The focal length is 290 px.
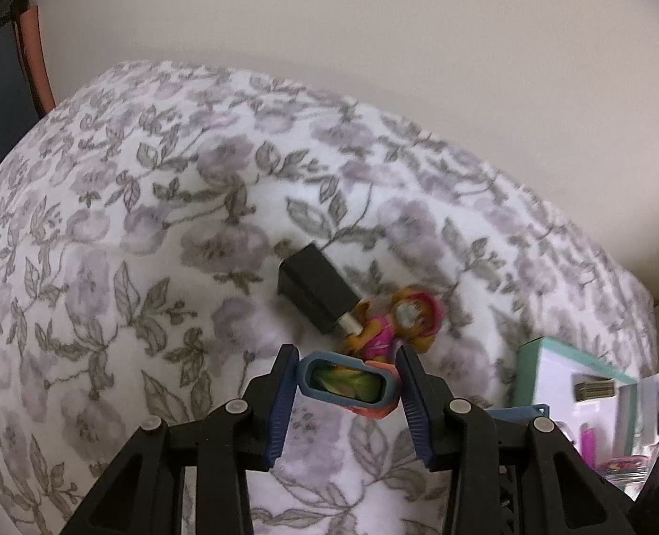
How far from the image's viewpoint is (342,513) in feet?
0.47

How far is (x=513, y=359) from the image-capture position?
0.697ft

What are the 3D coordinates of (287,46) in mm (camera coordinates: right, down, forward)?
(-67, -330, 338)

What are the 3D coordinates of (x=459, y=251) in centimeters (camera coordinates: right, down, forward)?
(12.3, -1.6, 25.7)

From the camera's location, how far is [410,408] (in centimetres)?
8.7

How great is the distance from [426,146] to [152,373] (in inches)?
14.66

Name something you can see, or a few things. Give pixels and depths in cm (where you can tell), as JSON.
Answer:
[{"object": "salmon-pink strip", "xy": [39, 63]}, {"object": "plain cream wall", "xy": [393, 49], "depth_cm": 29.4}, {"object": "white blanket", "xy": [157, 247], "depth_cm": 21.6}]

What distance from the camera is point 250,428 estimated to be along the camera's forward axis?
69 mm

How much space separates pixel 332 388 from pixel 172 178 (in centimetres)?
25.9

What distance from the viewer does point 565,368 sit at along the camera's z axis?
8.25 inches

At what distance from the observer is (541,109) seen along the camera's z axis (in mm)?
259

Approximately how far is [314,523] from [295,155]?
12.78 inches

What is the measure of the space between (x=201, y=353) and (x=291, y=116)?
0.929ft

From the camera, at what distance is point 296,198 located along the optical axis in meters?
0.26

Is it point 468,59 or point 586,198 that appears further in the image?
point 586,198

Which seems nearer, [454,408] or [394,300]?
[454,408]

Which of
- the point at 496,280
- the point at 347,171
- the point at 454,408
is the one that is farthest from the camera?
the point at 347,171

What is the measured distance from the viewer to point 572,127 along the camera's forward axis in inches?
9.83
